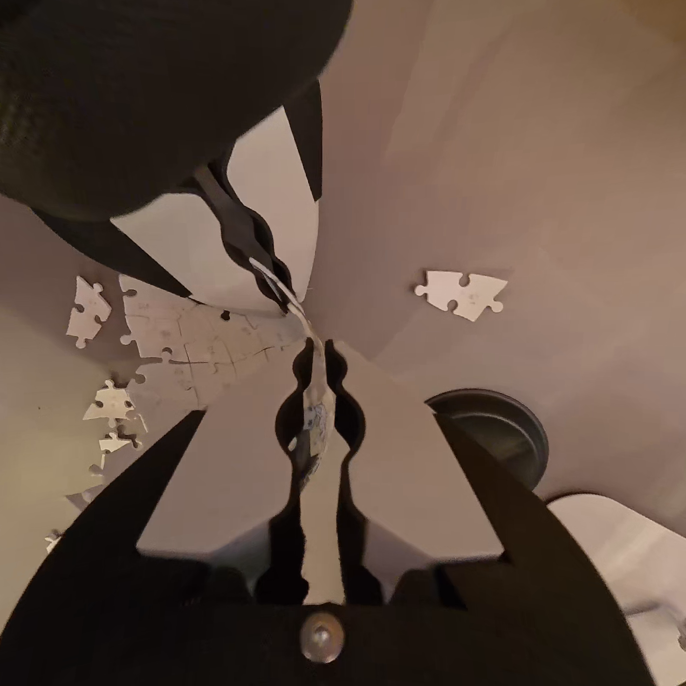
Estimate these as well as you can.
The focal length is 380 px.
- Is the spot at (255, 188) more remote from the camera than the spot at (457, 557)? Format: JSON
- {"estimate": true}
- Is the spot at (247, 271) more remote from the camera than the spot at (53, 636)? Format: JSON
- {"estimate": true}
- the depth at the spot at (624, 526)? [millimeters] Format: JSON
- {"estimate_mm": 233}
- How far is the spot at (255, 188) to the spot at (53, 636)? [millimeters] Format: JSON
- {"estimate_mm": 130}
- How far does the spot at (463, 298) lie from the point of view of this shot? [millimeters] Format: JSON
- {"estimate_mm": 208}
- how far away is the spot at (314, 298) from the camera in this shot
[millimeters] Format: JSON
- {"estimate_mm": 217}
